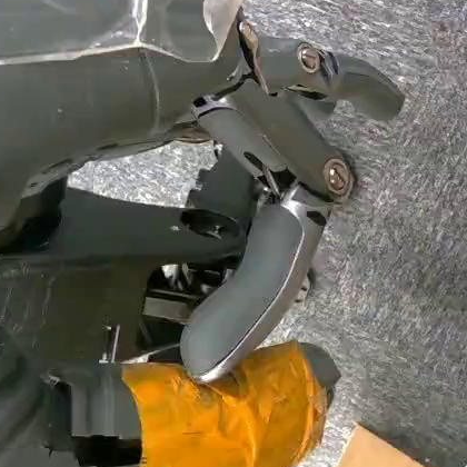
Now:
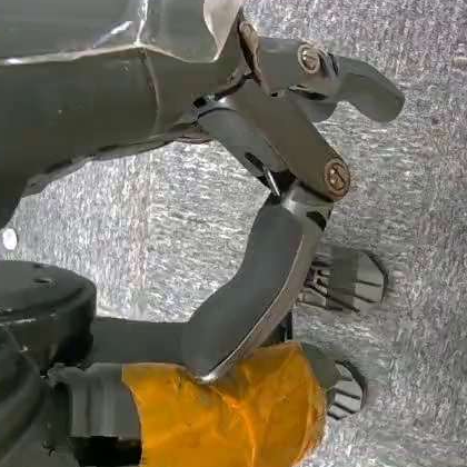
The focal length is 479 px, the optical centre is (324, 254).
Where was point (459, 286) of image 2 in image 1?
[424, 204]
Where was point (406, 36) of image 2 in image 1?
out of view
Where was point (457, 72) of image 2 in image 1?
out of view
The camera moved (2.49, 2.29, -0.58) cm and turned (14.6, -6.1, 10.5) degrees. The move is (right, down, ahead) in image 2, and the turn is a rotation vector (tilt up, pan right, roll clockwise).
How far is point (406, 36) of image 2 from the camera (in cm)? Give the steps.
Same point in image 1: out of view, so can't triangulate
Estimated depth ≈ 64.3 cm
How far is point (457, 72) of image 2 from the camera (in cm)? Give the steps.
Same point in image 1: out of view, so can't triangulate
Estimated depth ≈ 62.2 cm
